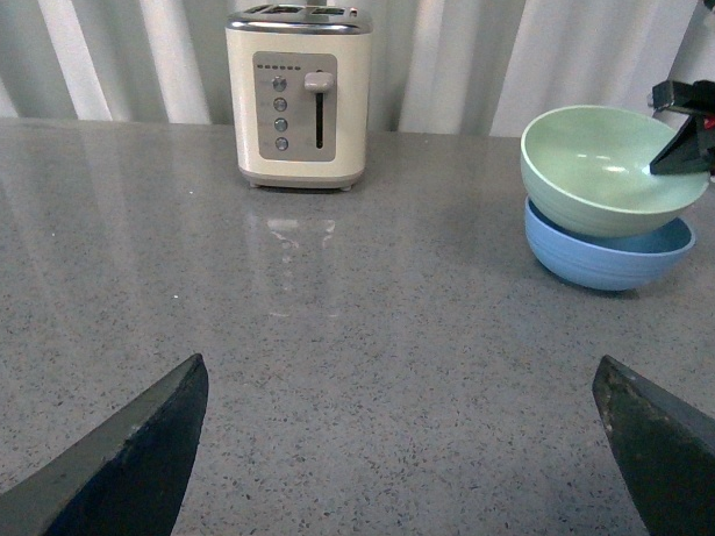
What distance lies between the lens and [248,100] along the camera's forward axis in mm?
481

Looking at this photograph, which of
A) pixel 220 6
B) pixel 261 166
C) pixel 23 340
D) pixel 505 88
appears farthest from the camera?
pixel 505 88

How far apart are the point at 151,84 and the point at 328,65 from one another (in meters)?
0.451

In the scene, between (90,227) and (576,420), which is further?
(90,227)

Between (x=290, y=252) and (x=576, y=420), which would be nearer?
(x=576, y=420)

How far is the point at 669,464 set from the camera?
0.079m

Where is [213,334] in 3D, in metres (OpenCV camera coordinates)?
(-0.103, 0.047, 0.330)

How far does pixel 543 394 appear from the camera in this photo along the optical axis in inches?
11.51

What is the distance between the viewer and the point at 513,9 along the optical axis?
2.268 ft

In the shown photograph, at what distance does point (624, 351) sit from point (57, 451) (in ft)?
1.197

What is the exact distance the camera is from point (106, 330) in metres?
0.328

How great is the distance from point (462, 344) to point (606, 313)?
0.132 m

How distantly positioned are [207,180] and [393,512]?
46.9 cm

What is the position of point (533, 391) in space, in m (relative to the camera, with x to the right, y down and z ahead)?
(0.112, 0.079, 0.295)

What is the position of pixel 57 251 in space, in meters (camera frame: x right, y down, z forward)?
(-0.276, -0.015, 0.421)

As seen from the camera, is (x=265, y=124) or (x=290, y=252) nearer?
(x=290, y=252)

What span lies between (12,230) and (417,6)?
0.596 m

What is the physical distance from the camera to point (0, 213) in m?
0.482

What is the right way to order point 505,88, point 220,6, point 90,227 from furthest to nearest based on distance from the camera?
point 505,88 → point 220,6 → point 90,227

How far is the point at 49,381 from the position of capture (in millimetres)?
284

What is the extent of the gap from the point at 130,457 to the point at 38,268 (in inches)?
15.95

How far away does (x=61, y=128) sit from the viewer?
74.5cm

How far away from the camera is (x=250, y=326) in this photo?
339mm
